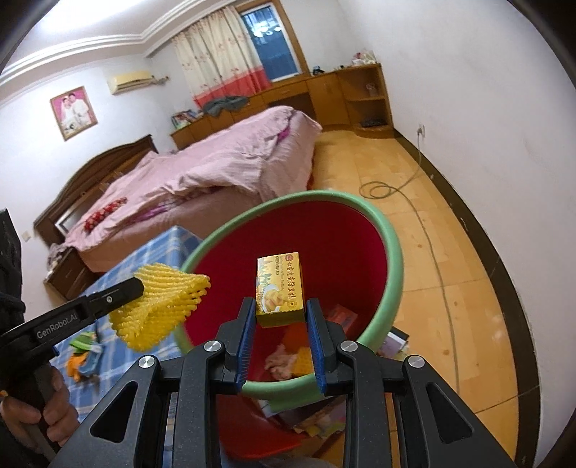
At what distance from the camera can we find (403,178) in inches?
51.49

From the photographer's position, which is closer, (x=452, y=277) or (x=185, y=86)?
(x=452, y=277)

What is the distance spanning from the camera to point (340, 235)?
0.284m

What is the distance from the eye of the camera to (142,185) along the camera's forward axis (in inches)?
61.13

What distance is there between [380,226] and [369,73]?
2.453 metres

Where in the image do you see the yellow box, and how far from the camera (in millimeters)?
(279, 284), 124 millimeters

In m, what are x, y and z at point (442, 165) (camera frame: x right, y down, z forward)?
(0.893, -0.455, 0.948)

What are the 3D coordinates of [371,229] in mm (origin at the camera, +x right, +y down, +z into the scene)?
(91, -17, 218)

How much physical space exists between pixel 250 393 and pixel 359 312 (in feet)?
0.846

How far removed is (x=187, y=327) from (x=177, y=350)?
1.10 inches

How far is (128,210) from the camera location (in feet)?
3.470

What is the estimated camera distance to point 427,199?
106.9 cm

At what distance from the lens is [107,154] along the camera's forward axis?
6.165 feet

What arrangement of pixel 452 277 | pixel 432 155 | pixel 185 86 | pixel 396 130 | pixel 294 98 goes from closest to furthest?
pixel 452 277 → pixel 432 155 → pixel 396 130 → pixel 294 98 → pixel 185 86

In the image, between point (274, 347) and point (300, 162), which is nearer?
point (274, 347)

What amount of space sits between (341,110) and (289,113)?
1070 millimetres

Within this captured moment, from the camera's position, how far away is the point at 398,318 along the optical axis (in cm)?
67.3

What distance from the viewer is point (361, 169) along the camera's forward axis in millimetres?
1573
